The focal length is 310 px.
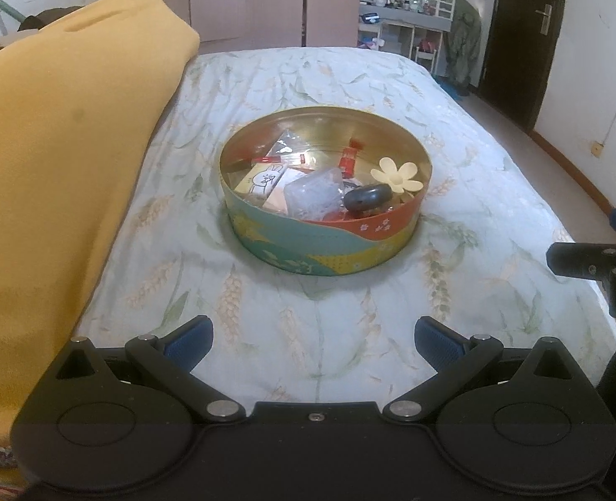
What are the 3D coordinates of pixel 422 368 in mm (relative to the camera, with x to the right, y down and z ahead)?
(106, 111, 262)

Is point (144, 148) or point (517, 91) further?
point (517, 91)

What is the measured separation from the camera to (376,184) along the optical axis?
368mm

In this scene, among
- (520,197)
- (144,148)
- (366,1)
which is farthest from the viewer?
(366,1)

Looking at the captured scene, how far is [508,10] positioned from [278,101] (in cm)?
273.0

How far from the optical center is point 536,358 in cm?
7.0

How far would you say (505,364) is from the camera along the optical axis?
0.078 meters

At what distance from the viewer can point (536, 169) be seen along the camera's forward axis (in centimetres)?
159.9

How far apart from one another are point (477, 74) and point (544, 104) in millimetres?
1008

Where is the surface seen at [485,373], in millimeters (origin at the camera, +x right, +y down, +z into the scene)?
(52, 37, 76)

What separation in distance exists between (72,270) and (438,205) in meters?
0.479

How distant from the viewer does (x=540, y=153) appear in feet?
5.727

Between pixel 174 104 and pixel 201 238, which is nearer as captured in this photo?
pixel 201 238

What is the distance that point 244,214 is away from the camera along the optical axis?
1.073 ft

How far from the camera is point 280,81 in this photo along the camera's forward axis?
28.07 inches

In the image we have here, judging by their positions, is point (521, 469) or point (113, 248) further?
point (113, 248)

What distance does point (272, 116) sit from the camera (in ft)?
1.472

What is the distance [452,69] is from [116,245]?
10.505ft

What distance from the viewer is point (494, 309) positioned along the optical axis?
0.976ft

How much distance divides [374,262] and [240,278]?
152 millimetres

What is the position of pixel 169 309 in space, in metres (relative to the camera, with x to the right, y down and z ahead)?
(-0.149, 0.063, 0.307)

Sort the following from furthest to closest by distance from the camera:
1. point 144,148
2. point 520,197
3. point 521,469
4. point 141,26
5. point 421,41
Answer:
point 421,41 > point 141,26 > point 144,148 > point 520,197 > point 521,469

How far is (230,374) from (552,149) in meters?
2.533
